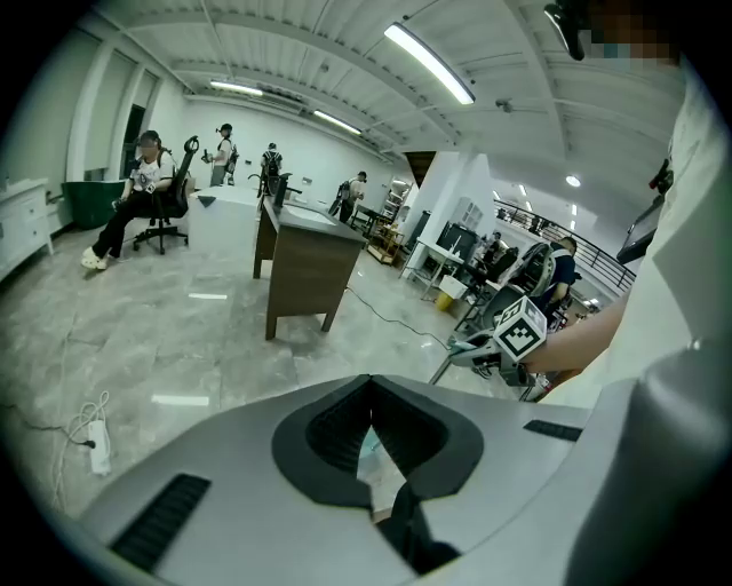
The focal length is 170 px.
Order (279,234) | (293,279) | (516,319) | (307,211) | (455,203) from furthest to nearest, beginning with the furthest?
(455,203) > (307,211) > (293,279) > (279,234) > (516,319)

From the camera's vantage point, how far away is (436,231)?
2.83m

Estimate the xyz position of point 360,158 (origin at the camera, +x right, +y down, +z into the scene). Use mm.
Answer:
(-159, -3658, 3972)

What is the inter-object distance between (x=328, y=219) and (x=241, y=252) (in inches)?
48.71

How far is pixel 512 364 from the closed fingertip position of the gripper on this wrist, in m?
0.29

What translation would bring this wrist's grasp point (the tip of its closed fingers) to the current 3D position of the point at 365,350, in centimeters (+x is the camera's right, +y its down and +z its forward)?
(-1.8, 37.1, 115.7)

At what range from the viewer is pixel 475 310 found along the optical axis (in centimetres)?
224.8

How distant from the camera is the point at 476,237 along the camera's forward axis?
8.928 feet

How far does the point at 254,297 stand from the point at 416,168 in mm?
5120

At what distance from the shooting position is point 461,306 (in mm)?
2452

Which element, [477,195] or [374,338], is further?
[477,195]

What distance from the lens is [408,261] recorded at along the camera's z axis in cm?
306.1

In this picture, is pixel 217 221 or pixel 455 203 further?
pixel 455 203

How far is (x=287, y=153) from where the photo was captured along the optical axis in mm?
3191

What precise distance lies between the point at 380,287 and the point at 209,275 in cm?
190.4

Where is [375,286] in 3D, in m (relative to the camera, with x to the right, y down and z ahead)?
(0.119, -0.102, 2.303)

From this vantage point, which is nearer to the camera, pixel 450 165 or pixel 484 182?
pixel 450 165

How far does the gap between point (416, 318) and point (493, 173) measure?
5.04 meters

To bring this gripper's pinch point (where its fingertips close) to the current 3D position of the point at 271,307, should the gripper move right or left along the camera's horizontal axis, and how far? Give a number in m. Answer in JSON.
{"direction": "left", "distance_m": 0.521}

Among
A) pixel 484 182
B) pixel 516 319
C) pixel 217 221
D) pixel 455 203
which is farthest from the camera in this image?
pixel 484 182

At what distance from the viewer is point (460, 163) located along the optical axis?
233.1 centimetres

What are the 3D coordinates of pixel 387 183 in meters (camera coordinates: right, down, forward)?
(0.619, -3.369, 4.741)

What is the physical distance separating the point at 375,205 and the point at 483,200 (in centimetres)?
315.3

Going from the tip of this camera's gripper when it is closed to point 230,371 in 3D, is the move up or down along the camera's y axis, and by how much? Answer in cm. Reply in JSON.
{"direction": "down", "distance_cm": 34.9}

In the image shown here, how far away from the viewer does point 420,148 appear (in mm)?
3168

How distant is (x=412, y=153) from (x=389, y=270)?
3422 mm

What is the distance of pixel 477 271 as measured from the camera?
8.521 feet
